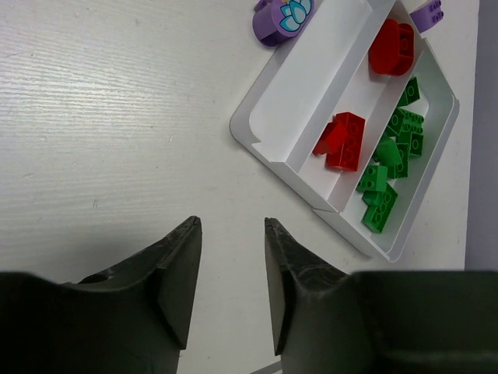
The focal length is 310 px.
Seen from the wrist camera, the red lego at <345, 159> is offset from the fingertips by 0.122 metres right.
Checking the white tray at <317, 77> against the small purple lego at <278, 19>, the one nearer my gripper is the small purple lego.
In camera coordinates, the red lego at <345, 159> has a depth of 0.354 metres.
